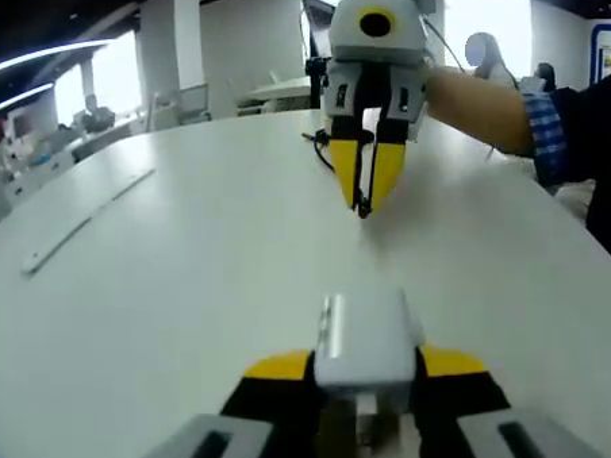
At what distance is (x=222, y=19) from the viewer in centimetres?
402.3

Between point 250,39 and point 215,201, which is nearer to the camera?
point 215,201

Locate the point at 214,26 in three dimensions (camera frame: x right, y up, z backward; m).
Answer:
(-1.887, 3.628, -4.096)

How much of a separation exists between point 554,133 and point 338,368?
37.1 cm

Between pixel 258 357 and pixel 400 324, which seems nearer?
pixel 400 324

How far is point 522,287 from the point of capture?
134 millimetres

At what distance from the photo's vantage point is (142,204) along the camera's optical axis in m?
0.324

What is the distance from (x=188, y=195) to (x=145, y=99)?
4775mm

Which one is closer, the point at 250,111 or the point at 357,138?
the point at 357,138

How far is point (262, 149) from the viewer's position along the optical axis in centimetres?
45.7

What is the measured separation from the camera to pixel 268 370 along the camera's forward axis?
0.091 metres

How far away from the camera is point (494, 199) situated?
0.229 metres

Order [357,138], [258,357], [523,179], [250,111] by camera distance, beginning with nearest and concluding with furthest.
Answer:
[258,357]
[357,138]
[523,179]
[250,111]

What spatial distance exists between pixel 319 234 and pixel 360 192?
4.9cm

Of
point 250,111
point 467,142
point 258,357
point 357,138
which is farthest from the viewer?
point 250,111

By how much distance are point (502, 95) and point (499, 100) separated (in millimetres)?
11

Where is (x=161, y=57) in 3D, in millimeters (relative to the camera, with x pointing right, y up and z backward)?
(-2369, 2537, -3409)

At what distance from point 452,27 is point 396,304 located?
5143 mm

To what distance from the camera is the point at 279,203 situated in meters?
0.274

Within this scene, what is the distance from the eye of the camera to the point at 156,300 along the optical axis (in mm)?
174

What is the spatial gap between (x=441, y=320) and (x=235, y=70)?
211.81 inches

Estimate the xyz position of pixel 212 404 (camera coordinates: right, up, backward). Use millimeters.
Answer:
(-47, -80, -109)

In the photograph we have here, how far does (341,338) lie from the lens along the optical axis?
3.76 inches
